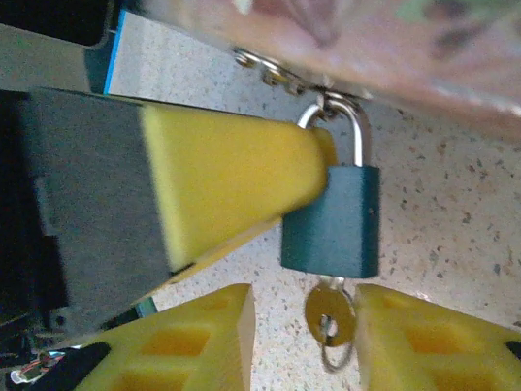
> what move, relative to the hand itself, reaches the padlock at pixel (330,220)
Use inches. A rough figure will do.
0in to the right, 1in up, 0in forward
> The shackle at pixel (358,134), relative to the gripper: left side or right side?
right
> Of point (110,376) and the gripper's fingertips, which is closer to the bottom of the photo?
point (110,376)
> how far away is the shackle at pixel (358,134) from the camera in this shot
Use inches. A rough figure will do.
3in
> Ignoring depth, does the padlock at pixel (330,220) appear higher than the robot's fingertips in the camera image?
yes
